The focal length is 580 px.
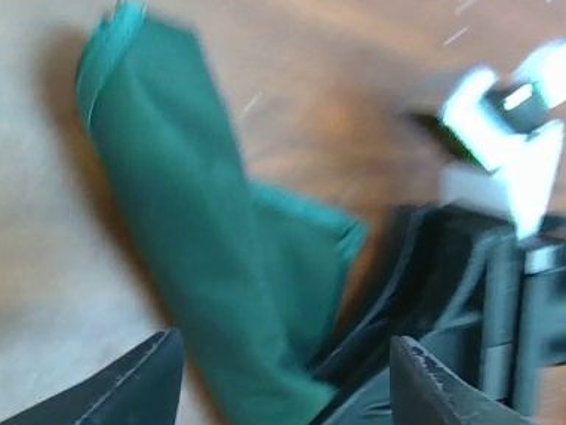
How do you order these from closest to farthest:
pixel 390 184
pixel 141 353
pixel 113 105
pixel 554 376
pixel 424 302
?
pixel 141 353 → pixel 113 105 → pixel 424 302 → pixel 390 184 → pixel 554 376

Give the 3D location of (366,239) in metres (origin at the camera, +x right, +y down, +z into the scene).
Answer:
(0.041, 0.013, 0.282)

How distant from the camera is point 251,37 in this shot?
23.8 cm

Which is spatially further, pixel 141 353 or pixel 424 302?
pixel 424 302

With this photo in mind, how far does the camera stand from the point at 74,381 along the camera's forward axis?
207 millimetres

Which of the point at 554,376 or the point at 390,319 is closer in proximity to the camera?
the point at 390,319

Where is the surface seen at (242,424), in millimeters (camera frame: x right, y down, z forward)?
(-17, 87, 233)

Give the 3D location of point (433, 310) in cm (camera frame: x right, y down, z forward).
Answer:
(5.9, 3.9, 22.3)

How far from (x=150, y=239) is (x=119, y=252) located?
20 mm

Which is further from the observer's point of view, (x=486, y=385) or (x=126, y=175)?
(x=486, y=385)

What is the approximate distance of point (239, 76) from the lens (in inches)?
9.31

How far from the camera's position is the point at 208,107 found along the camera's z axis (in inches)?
7.96

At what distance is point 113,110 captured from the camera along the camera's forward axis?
0.185 meters

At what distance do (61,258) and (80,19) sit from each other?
81mm

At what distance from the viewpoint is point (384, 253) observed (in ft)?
0.911

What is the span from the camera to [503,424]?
8.5cm

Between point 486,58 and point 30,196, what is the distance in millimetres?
249

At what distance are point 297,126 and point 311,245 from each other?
0.172ft

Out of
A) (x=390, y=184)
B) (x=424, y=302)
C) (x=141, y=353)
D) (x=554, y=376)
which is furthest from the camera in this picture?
(x=554, y=376)

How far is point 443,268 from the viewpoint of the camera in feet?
0.745

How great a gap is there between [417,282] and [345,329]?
0.039m

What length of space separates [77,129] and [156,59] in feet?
0.125

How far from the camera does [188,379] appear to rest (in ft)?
0.765
